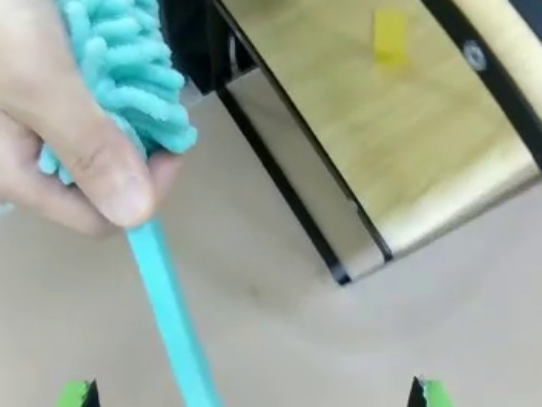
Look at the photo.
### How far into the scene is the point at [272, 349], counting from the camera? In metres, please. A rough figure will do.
0.45m

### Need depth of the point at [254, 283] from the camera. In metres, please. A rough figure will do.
0.46m

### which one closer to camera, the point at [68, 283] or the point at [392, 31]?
the point at [392, 31]

